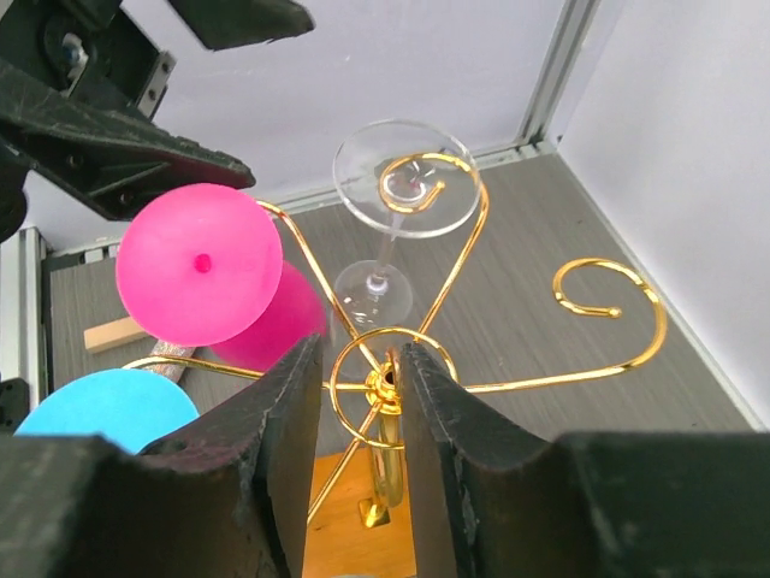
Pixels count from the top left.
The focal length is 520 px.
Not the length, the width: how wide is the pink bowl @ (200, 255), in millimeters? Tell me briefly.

Approximately 74 mm.

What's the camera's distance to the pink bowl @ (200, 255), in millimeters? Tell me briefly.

238 mm.

